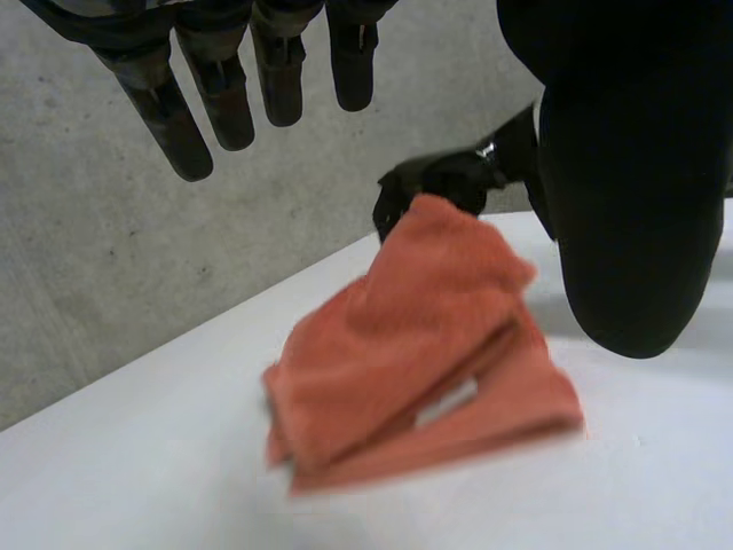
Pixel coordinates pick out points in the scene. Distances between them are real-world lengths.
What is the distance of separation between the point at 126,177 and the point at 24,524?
0.445 meters

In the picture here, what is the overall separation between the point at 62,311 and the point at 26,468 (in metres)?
0.218

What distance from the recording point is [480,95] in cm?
126.5

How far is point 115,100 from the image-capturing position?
61.7 centimetres

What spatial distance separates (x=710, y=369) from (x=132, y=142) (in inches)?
27.80

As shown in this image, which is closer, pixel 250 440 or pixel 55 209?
pixel 250 440

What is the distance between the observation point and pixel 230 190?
2.448 ft

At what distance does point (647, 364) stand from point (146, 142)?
2.198 ft

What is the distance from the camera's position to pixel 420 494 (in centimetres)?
27.3

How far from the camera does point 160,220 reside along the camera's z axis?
66.9 cm

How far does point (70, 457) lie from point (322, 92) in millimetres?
723

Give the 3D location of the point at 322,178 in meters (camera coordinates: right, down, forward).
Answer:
(-0.089, -0.197, 0.881)

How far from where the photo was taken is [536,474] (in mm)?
263

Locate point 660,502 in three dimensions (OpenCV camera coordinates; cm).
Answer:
(15.0, 11.5, 22.8)

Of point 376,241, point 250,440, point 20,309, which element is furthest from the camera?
point 376,241

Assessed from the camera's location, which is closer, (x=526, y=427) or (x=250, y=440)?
(x=526, y=427)

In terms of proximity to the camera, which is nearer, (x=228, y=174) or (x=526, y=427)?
(x=526, y=427)

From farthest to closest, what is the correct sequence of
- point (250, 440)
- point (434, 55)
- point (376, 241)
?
point (434, 55) > point (376, 241) > point (250, 440)

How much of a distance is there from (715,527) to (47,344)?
0.681m

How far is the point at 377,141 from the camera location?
3.234 feet

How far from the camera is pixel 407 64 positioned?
1.040 m

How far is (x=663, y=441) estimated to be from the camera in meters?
0.261

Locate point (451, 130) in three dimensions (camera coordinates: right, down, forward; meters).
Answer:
(0.221, -0.390, 1.177)
